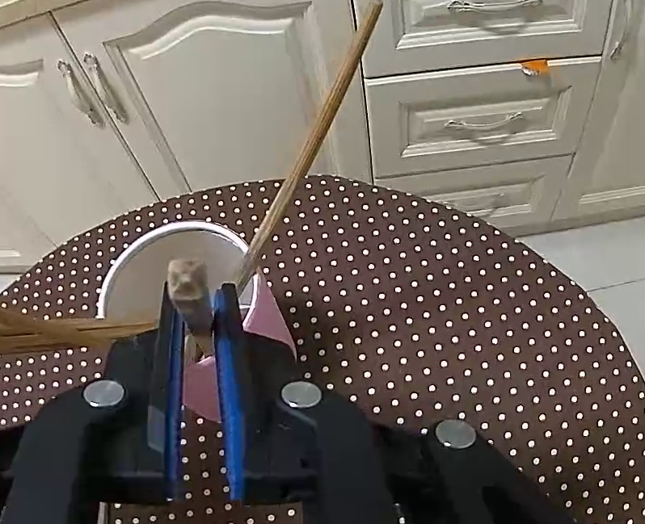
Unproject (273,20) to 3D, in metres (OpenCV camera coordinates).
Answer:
(-0.053, -0.309, 0.590)

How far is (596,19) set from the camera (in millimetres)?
596

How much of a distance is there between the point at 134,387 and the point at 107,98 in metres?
0.72

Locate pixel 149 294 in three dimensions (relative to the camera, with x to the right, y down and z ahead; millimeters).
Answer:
(-89, 18, 248)

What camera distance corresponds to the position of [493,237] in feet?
1.11

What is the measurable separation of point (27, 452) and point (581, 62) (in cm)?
82.0

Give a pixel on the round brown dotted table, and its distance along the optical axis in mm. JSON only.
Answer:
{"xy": [420, 294], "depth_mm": 326}

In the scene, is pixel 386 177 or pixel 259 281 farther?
pixel 386 177

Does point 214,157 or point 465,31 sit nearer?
point 465,31

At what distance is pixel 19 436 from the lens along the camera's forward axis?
2.68 inches

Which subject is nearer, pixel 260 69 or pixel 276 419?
pixel 276 419

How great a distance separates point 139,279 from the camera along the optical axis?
0.800 ft

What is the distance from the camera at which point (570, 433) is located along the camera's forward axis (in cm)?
26.4

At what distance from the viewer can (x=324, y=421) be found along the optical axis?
0.268ft

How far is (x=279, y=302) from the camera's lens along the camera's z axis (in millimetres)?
338

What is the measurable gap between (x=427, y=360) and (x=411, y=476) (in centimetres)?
23.4

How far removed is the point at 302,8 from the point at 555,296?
1.542 feet

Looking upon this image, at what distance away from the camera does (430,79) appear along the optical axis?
2.266 feet
